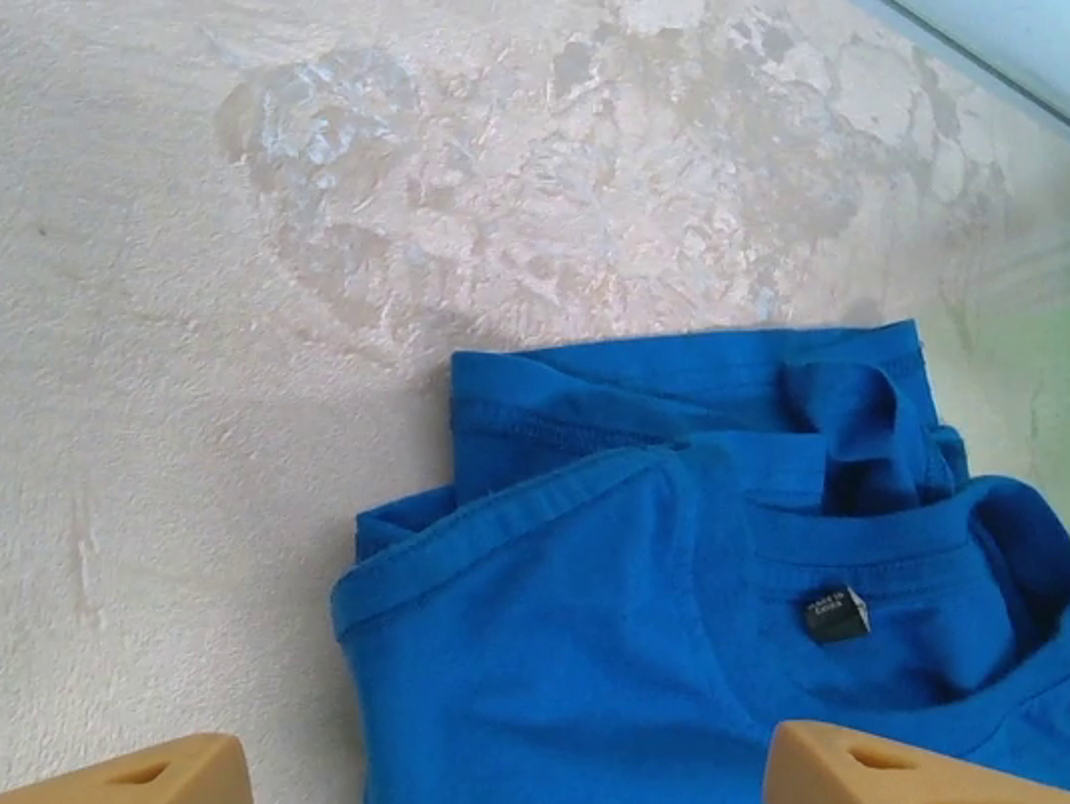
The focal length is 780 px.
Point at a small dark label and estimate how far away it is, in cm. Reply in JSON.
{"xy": [838, 614], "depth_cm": 22.3}
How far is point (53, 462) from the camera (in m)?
0.140
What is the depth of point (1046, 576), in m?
0.255
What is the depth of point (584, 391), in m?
0.194
